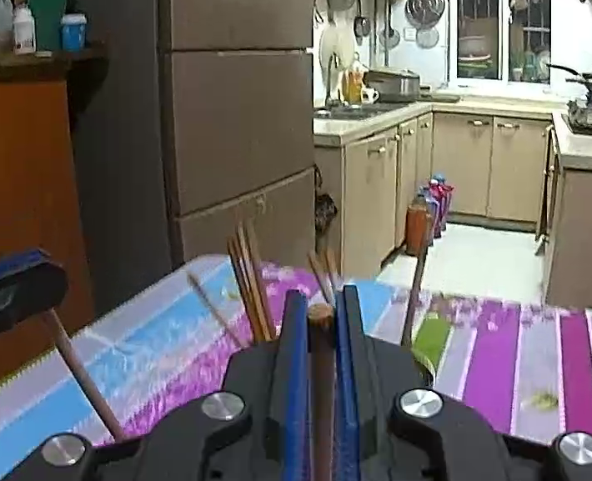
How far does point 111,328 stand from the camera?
69.9 cm

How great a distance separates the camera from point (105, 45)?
1058mm

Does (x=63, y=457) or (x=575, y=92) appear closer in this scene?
(x=63, y=457)

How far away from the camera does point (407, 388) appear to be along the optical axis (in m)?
0.087

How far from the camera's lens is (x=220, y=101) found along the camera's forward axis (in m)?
1.103

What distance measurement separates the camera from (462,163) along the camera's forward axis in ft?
10.168

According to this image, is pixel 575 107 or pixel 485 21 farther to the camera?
pixel 485 21

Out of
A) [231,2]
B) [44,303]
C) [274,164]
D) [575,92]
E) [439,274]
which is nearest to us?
[44,303]

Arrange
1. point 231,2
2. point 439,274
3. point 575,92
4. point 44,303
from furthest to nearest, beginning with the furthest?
point 575,92
point 439,274
point 231,2
point 44,303

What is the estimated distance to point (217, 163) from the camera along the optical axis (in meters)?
1.136

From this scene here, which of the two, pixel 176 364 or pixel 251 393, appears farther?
pixel 176 364

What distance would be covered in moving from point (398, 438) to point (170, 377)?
56.2cm

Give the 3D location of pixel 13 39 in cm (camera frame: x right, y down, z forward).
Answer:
(-58.9, -39.4, 87.9)

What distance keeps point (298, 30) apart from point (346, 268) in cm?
107.0

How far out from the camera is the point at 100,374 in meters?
0.595

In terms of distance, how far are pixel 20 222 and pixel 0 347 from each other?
28.0cm

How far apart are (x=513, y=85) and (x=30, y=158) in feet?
10.641

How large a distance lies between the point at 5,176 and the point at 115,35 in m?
0.399

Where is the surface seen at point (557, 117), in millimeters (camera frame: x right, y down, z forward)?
(1408, -640, 2445)

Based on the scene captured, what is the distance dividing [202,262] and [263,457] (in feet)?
2.837

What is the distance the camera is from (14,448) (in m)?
0.455

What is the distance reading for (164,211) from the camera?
3.600ft

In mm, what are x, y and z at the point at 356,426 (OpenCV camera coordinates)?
(9, 30, 78)
